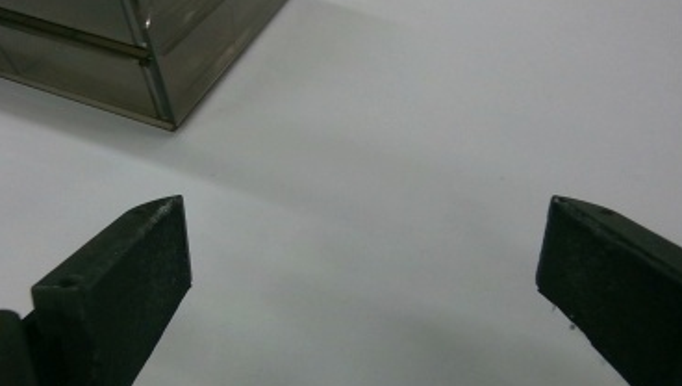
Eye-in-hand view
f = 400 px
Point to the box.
(112, 28)
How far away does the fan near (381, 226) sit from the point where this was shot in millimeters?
no fan in view
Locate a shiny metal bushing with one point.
not in view
